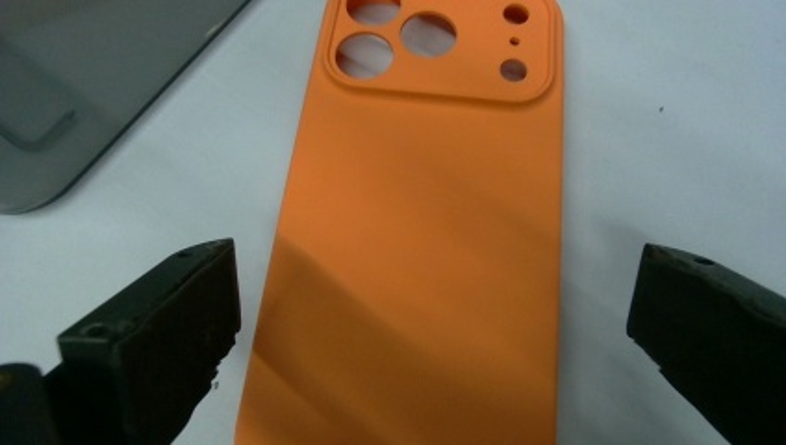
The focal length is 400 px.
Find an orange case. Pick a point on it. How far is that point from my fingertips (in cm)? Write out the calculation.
Where the fingertips would meet: at (424, 246), depth ≈ 11.2 cm
Orange case: at (405, 355), depth ≈ 9.9 cm
Forward = object depth − fingertip depth = 9.9 − 11.2 = -1.3 cm
Right of the fingertips ≈ -0.6 cm
Down from the fingertips ≈ 2.6 cm
Total distance = √(forward² + right² + down²) = √((-1.3)² + (-0.6)² + 2.6²) = 3.0 cm
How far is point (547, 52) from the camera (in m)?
0.116
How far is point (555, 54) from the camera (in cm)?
11.6
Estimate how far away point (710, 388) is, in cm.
6.8
